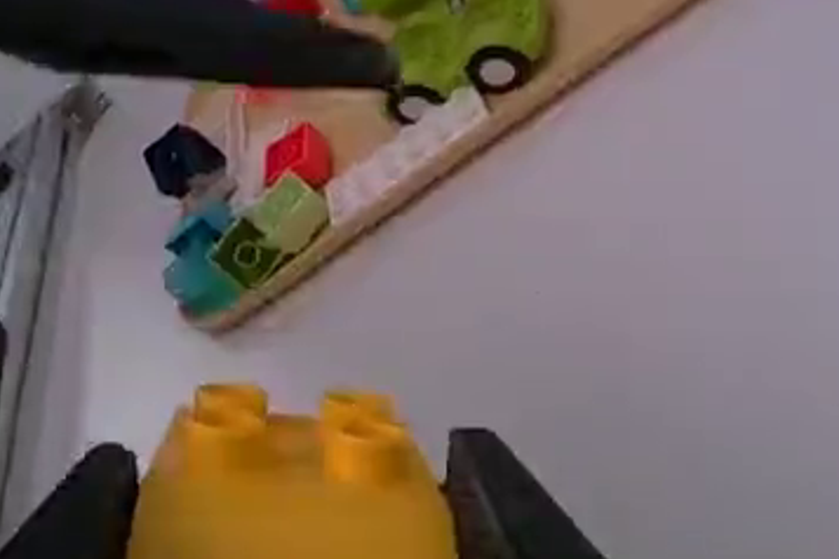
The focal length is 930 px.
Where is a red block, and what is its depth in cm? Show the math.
Position in the image: (304, 153)
Endpoints: (266, 155), (330, 155)
Size in the image = 330 − 266 = 64 px
Real size ≈ 3.7 cm
Distance = focal length × real size ÷ size in the image = 930 × 3.7 ÷ 64 = 53.8 cm
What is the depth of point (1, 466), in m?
0.542
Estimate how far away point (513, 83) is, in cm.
44.0
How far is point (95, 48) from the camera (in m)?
0.136
